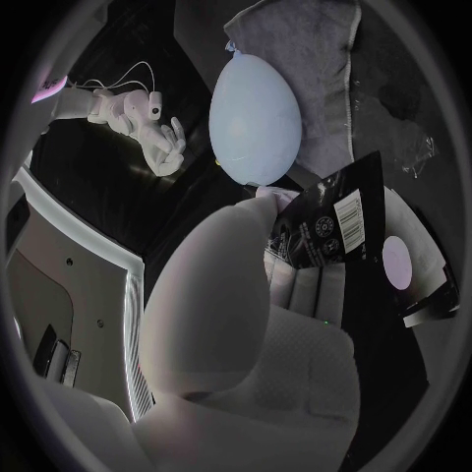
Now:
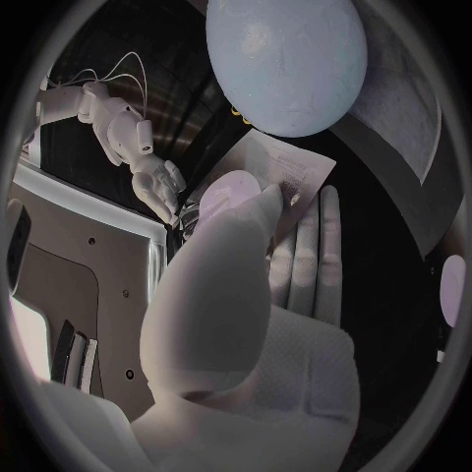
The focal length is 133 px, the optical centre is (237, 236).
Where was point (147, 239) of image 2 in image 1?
[125, 271]
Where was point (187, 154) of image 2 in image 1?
[170, 192]
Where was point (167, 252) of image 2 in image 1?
[144, 286]
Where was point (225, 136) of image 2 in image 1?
[206, 179]
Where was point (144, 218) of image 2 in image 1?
[122, 249]
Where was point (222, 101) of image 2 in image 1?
[205, 148]
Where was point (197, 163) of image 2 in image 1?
[178, 202]
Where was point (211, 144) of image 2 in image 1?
[193, 185]
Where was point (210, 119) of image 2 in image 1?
[194, 162]
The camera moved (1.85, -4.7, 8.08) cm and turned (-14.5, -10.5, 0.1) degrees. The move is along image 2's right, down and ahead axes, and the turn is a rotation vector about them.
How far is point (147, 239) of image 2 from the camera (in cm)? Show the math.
Same point in image 1: (125, 271)
Lens distortion: too large to triangulate
Depth by eye ≈ 140.5 cm
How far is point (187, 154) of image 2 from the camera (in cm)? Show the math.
Same point in image 1: (170, 192)
Lens distortion: too large to triangulate
Depth by eye ≈ 116.2 cm
